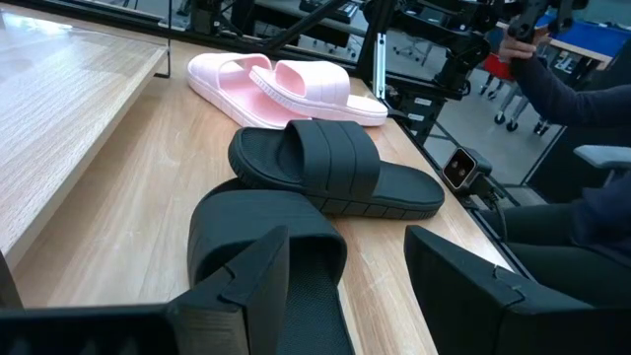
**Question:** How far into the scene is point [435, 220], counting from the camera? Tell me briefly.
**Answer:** Somewhere near 13.7 inches.

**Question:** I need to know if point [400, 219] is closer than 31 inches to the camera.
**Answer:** yes

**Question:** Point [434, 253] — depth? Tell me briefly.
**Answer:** It's about 3.3 inches away.

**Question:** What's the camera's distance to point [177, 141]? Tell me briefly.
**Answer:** Its depth is about 13.6 inches.

